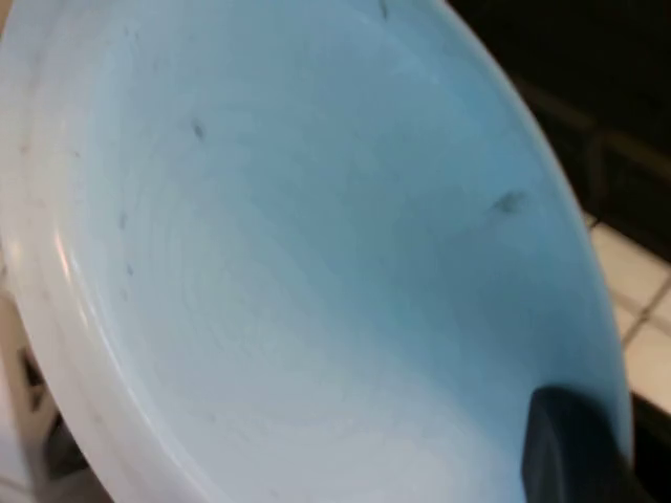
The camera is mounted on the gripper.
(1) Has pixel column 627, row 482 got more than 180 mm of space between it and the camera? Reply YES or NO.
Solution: NO
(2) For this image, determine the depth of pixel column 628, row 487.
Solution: The camera is 8.2 cm from pixel column 628, row 487.
